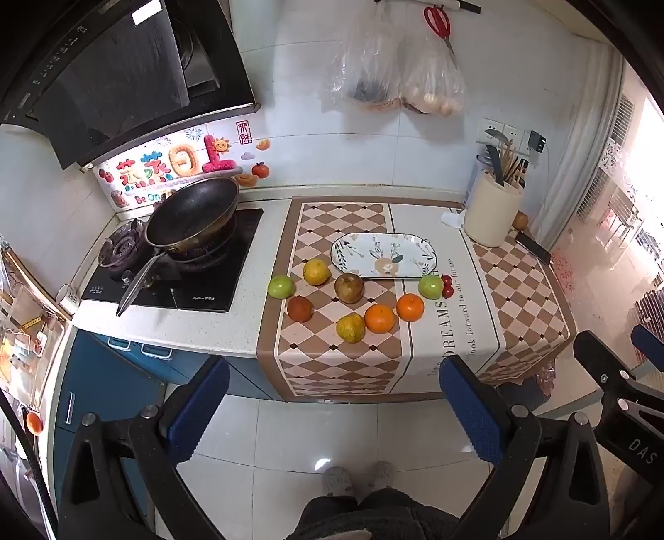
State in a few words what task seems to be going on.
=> Probably placing fruit on a plate
Range to pixel [259, 462]? (in m)
=> 0.963 meters
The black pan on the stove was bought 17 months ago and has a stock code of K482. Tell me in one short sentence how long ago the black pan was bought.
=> The black pan was bought 17 months ago.
Need depth of the cream utensil holder at [491, 218] from the camera. (in m)
=> 0.613 meters
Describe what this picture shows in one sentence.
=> A kitchen counter with a pan on a black stove and assorted fruit around a floral plate on a patterned cloth, with black gripper jaws in the foreground.
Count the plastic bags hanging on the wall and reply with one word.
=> Two
